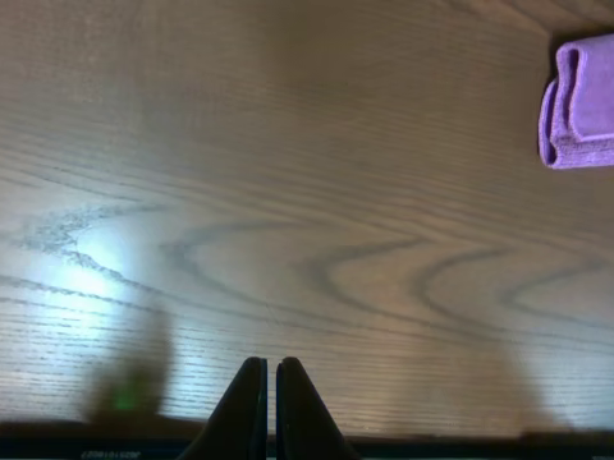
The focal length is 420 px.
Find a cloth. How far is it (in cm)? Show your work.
Position in the image: (608, 104)
Edges: (606, 36), (606, 165)
Size in the image = 165 - 36 = 129 px
Physical size ~ 10.4 cm
Distance = focal length * physical size / size in the image = 420 * 10.4 / 129 = 33.9 cm
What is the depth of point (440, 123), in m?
0.34
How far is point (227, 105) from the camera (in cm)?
30.3
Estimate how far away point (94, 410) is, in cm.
34.3
